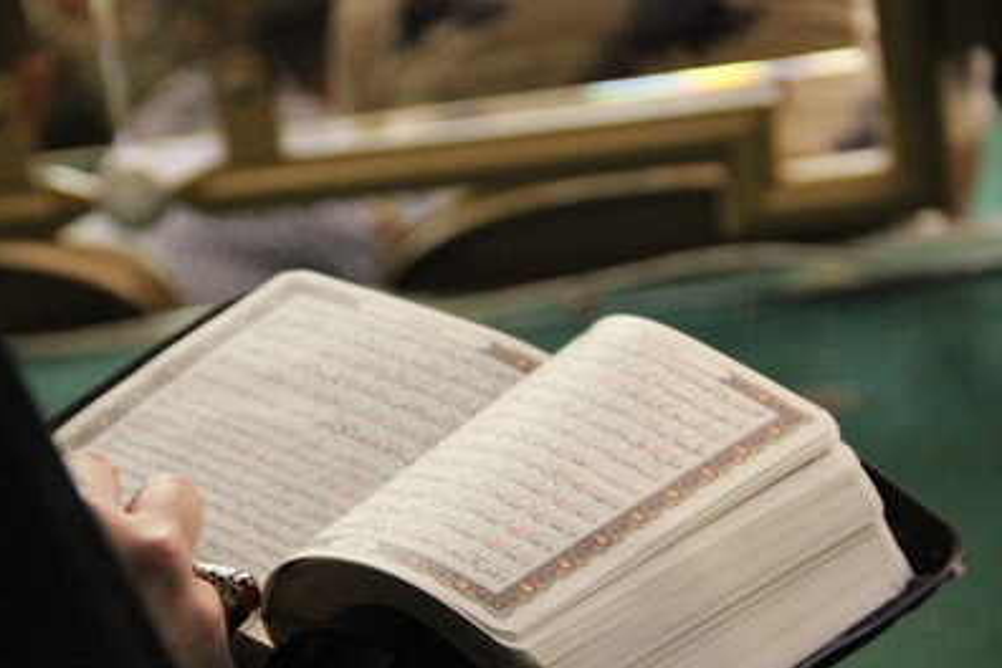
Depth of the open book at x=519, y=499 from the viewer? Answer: roughly 85.5 cm
